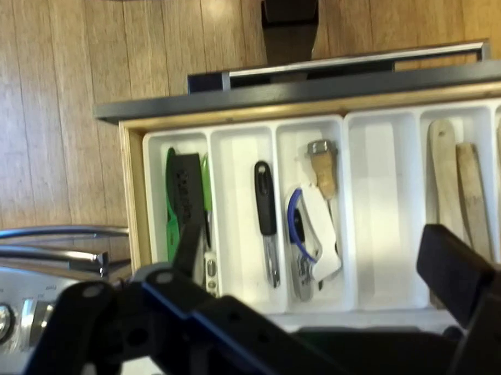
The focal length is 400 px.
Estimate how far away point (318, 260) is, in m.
0.57
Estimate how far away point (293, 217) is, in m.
0.57
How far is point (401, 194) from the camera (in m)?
0.56
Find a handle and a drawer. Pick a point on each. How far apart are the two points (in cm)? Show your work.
Handle: at (261, 171), depth ≈ 57.8 cm
Drawer: at (375, 124), depth ≈ 56.4 cm
Offset in the image plane ≈ 17.2 cm
Depth offset = 57.8 − 56.4 = 1.4 cm
Distance = √(offset in the image plane² + depth offset²) = √(17.2² + 1.4²) = 17.3 cm
